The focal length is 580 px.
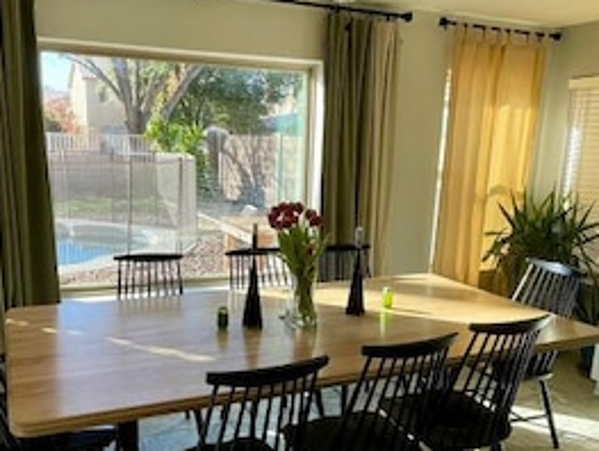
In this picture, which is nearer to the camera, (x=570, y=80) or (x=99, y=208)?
(x=99, y=208)

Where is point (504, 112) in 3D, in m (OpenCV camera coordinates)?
(1.48, -0.81, 4.45)

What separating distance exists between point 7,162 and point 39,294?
28.7 inches

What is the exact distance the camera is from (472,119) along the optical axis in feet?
14.2

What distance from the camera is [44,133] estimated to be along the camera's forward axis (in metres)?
3.03

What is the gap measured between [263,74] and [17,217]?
178cm

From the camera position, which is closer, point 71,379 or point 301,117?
point 71,379

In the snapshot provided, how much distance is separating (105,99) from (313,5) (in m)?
1.42

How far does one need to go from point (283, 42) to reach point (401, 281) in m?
1.67

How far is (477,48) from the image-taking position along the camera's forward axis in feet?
14.1

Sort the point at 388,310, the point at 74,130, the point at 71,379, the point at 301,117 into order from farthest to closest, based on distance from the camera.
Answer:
1. the point at 301,117
2. the point at 74,130
3. the point at 388,310
4. the point at 71,379

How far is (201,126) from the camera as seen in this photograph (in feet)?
12.0

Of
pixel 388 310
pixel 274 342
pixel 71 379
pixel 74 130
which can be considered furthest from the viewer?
pixel 74 130

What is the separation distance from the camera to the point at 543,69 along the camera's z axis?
4544mm

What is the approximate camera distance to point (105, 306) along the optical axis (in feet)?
8.36

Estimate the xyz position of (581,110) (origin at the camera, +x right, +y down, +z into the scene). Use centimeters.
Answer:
(204, -82, 448)

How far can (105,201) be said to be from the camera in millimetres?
3444

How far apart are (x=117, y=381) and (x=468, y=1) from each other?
330 cm

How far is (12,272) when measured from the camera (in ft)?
9.76

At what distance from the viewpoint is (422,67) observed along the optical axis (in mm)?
4178

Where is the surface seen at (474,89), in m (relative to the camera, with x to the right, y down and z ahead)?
(1.22, -0.95, 4.31)

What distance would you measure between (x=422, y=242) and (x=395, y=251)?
0.79ft
